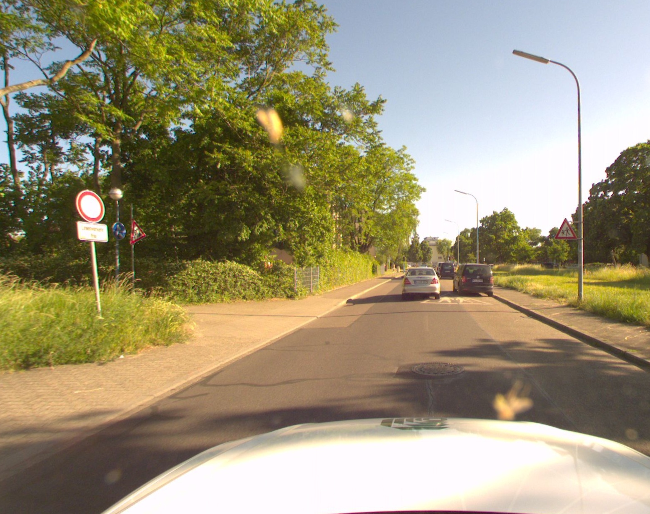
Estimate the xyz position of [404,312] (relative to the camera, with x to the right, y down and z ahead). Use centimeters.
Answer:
(269, 182, 1326)

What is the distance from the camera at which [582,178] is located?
12.7 m

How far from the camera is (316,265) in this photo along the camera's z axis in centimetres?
2245

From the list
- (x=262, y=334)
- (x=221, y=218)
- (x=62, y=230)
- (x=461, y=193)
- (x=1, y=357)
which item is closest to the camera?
(x=1, y=357)

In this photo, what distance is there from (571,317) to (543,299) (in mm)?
5431

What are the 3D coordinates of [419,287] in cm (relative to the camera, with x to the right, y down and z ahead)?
(395, 124, 1629)

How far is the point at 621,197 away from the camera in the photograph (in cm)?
4697

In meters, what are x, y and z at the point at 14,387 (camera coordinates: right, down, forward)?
(-3.91, 1.68, 6.23)

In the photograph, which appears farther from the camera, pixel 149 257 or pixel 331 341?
pixel 149 257

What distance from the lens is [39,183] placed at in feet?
63.8

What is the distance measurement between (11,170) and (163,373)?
643 inches

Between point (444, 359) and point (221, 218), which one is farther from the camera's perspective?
point (221, 218)

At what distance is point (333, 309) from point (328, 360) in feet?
29.3

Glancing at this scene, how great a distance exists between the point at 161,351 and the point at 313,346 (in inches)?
108

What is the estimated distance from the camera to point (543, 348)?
22.8ft

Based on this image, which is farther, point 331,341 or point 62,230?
point 62,230

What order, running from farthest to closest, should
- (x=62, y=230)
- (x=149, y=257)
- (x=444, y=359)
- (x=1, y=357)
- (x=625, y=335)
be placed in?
(x=62, y=230)
(x=149, y=257)
(x=625, y=335)
(x=1, y=357)
(x=444, y=359)

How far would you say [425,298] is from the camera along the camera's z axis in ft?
59.0

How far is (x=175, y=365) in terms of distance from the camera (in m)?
7.26

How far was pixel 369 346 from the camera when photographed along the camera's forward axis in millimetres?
7754

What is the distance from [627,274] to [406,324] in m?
24.3

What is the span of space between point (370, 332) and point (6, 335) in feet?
20.9

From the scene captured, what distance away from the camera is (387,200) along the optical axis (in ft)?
153
